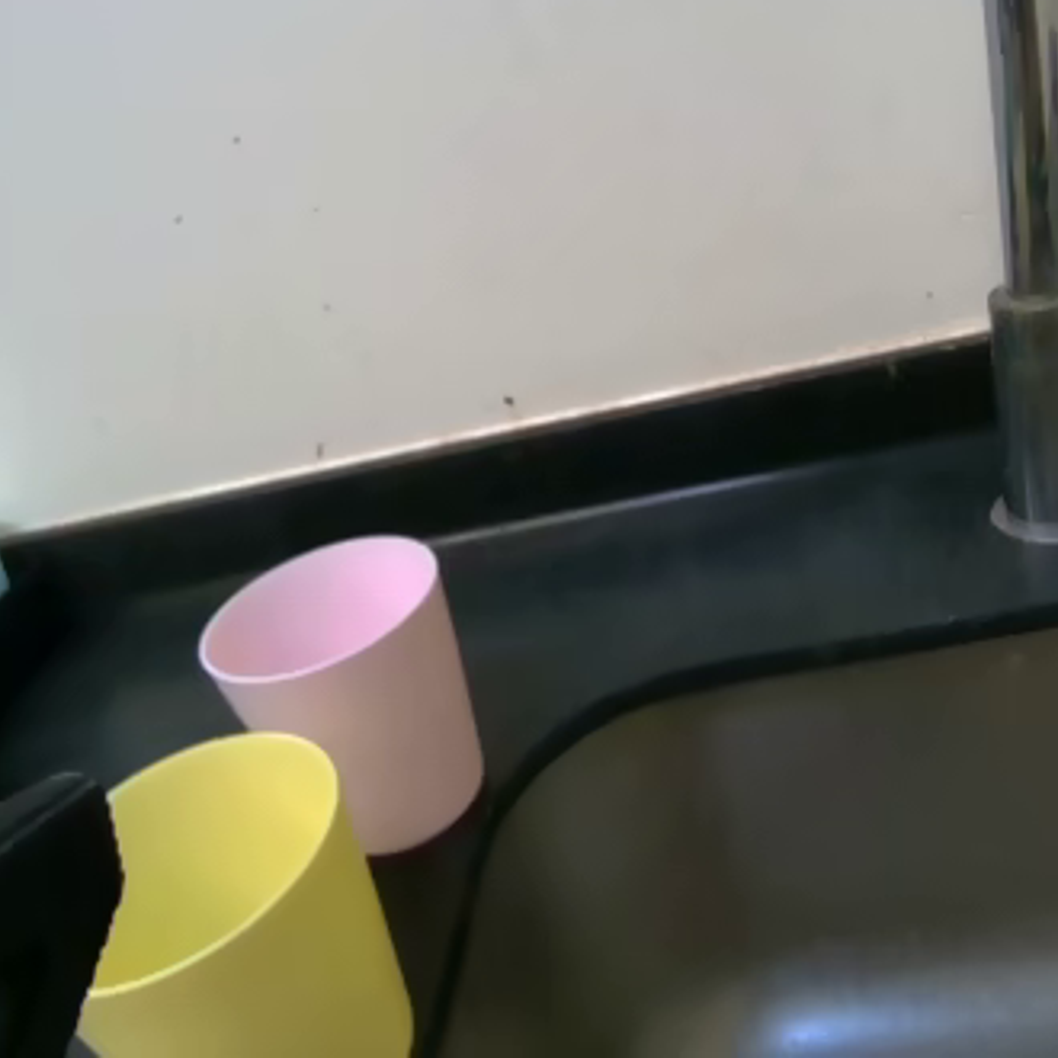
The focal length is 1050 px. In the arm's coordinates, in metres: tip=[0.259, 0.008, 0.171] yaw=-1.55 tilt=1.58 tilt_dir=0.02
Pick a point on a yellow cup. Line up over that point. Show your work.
Yellow cup: pixel (248, 960)
Going straight down, the gripper lands: below the image
Gap right in the image ≈ -0.104 m
Gap up in the image ≈ 0.072 m
Image right, in the arm's axes = (cos(yaw), sin(yaw)) = (cos(-1.55), sin(-1.55)) = (0.021, -1.000)
Image up, in the arm's axes = (-sin(yaw), cos(yaw)) = (1.000, 0.021)
Move = gap right × image right + gap up × image up = -0.104 × (0.021, -1.000) + 0.072 × (1.000, 0.021) = (0.070, 0.106) m
New position = tip + move = (0.259, 0.008) + (0.070, 0.106) = (0.329, 0.114) m
Length of the move = √(0.070² + 0.106²) = 0.127 m
Already lined up (within 0.02 m)? 0.127 ≥ 0.02, so no
